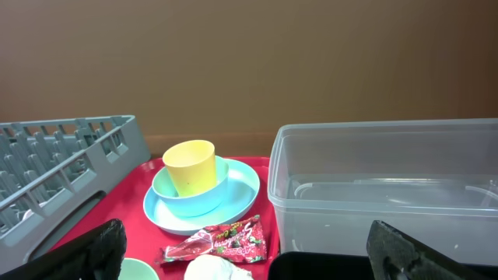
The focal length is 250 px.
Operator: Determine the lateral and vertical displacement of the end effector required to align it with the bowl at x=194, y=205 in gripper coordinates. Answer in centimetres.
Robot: left 7.2 cm; down 15.5 cm
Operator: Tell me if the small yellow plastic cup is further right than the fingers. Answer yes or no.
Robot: no
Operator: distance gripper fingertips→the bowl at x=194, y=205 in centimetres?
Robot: 26.7 cm
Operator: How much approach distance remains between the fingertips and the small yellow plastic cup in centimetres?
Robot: 23.7 cm
